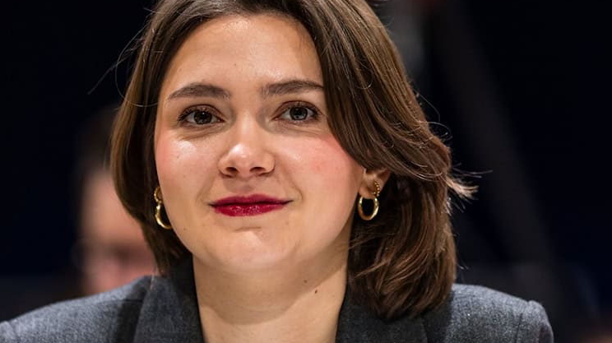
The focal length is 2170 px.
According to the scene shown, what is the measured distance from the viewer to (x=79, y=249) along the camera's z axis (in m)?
6.36

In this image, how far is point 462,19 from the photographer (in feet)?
27.6

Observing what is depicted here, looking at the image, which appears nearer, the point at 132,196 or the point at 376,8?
the point at 132,196

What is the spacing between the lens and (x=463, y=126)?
8.34 meters

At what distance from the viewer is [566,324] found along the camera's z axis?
22.2ft

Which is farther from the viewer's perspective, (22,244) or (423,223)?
(22,244)

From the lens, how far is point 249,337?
4225 millimetres

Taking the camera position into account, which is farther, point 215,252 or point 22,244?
point 22,244

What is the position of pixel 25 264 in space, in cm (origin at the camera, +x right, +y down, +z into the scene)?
(-113, 38, 877)

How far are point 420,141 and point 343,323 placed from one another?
1.29 ft

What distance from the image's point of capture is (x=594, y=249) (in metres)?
8.08

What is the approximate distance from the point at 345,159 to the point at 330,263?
367 mm

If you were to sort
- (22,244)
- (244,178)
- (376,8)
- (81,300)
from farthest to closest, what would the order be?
(22,244)
(376,8)
(81,300)
(244,178)

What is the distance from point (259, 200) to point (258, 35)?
0.32 metres

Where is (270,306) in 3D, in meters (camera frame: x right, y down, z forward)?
(-0.07, 0.26, 4.17)

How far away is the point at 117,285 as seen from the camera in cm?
610

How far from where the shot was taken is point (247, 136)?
384 centimetres

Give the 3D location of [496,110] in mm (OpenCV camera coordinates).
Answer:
(727, -232, 8303)

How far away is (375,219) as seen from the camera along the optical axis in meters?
4.44

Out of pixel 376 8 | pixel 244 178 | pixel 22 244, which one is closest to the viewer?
pixel 244 178

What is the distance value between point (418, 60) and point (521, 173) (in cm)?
60

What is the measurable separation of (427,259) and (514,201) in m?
3.82

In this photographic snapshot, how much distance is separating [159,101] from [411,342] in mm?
676
